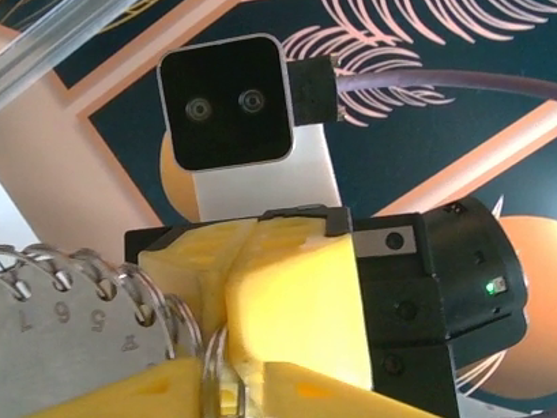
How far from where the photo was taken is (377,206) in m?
0.68

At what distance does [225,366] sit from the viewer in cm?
10.1

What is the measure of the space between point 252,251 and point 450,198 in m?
0.60

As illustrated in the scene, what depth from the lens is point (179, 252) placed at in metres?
0.12

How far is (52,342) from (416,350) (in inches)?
4.17

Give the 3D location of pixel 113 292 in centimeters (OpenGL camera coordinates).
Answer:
(-3.5, -1.8, -11.2)

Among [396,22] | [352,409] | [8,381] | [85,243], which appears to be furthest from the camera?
[85,243]

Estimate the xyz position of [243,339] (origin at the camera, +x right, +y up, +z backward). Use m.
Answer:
(-0.006, -0.023, -0.097)

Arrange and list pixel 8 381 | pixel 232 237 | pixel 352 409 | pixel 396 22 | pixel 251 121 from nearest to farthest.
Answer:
pixel 352 409 < pixel 8 381 < pixel 232 237 < pixel 251 121 < pixel 396 22

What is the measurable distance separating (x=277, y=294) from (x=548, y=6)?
671mm

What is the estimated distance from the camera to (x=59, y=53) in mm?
646

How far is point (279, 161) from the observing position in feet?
0.63

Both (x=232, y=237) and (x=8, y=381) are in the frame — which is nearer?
(x=8, y=381)

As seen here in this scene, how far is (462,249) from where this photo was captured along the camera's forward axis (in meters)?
0.24

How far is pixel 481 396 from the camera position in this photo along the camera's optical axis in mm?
714

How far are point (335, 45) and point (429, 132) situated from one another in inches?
6.08

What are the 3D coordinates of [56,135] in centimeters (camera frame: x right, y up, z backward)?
(-28.9, 9.6, -67.3)

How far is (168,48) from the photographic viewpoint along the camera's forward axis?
0.66 m

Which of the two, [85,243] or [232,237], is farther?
[85,243]

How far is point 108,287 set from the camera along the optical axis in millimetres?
111

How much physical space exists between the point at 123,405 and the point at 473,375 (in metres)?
0.71

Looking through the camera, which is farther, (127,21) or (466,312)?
(127,21)

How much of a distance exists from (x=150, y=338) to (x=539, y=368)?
2.338 ft
